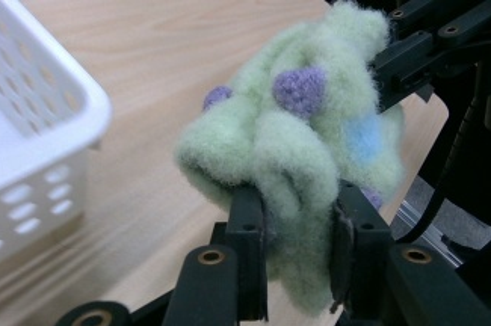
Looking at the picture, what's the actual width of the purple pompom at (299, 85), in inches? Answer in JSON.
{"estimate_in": 0.6}

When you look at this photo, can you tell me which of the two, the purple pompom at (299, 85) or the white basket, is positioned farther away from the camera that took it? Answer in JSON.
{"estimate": "white basket"}

